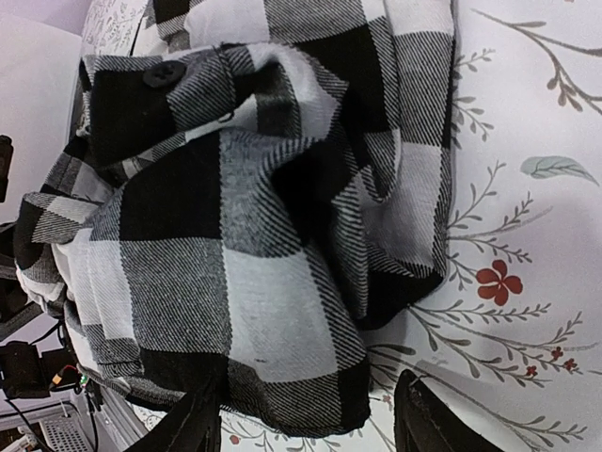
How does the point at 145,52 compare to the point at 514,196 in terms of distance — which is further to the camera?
the point at 145,52

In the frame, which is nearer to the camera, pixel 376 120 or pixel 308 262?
pixel 308 262

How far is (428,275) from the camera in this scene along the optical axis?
0.093m

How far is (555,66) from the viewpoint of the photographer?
0.069 metres

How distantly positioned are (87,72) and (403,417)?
0.144 metres

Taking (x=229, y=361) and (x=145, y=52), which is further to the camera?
(x=145, y=52)

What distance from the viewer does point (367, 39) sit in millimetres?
96

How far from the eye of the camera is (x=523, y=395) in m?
0.077

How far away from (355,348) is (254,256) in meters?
0.037

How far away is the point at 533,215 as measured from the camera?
0.078m

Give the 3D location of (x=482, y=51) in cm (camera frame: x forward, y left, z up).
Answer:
(8.3, -5.9, 5.7)

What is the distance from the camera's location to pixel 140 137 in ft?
0.235

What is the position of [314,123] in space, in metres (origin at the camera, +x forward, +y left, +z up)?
(0.092, -0.003, 0.030)

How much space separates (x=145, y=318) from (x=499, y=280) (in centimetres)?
11.4

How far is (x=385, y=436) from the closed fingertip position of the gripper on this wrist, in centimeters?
4.8

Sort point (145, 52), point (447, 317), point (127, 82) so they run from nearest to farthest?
point (127, 82), point (447, 317), point (145, 52)

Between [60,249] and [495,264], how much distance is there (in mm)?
164

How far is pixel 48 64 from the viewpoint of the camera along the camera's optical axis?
293 mm

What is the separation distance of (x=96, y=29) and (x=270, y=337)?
52.9 centimetres

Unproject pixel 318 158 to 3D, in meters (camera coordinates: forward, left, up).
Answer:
(0.080, -0.004, 0.017)

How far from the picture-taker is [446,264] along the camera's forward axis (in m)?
0.095

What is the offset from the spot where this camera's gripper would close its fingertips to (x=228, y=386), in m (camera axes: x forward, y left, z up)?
(0.001, 0.026, -0.001)

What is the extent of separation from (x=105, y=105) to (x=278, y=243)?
60 mm

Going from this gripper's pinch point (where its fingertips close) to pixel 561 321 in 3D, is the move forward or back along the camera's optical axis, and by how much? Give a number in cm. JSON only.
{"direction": "back", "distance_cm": 2.1}

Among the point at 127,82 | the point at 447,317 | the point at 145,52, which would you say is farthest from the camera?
the point at 145,52

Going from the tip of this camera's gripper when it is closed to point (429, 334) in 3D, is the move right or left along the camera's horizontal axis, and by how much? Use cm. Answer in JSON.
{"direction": "right", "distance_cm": 4.1}

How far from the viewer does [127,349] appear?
10.0 cm
